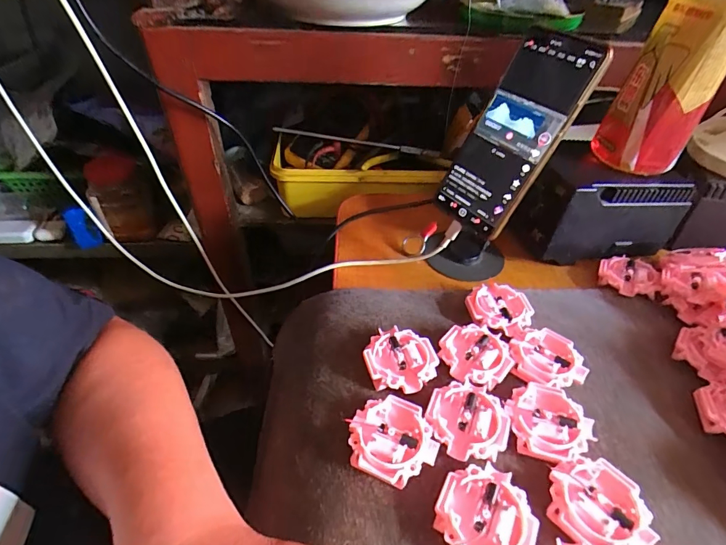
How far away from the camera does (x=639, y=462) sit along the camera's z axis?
0.875ft

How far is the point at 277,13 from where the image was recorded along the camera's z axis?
413mm

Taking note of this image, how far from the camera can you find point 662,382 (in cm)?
31.6

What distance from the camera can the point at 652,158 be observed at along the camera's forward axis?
38.5 cm

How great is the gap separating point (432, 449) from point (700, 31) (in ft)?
1.262

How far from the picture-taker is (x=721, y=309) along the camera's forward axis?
0.336 metres

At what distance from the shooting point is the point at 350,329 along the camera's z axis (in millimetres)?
342

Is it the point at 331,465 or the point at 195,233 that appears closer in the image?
the point at 331,465

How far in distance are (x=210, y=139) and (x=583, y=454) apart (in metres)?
0.463

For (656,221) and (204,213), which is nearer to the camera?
(656,221)

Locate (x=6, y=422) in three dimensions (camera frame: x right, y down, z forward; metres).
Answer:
(-0.198, 0.083, 0.226)

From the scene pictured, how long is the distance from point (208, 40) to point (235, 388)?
2.691 ft

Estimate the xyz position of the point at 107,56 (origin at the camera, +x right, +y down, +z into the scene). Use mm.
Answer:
(-248, -210, 396)

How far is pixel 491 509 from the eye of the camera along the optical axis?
0.229 meters

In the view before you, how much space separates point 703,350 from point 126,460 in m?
0.408

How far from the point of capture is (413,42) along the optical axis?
42.6 centimetres

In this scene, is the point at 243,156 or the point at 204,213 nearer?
the point at 204,213

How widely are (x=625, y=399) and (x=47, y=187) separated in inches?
34.29

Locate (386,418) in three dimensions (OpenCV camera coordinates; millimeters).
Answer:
(16, 97, 271)

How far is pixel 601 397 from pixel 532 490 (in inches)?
3.70

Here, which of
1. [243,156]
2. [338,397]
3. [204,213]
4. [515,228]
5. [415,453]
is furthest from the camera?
[243,156]

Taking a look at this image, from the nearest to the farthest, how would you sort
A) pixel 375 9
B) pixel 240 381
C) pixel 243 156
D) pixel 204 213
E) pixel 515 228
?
pixel 375 9 < pixel 515 228 < pixel 204 213 < pixel 243 156 < pixel 240 381

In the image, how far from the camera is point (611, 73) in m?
0.435
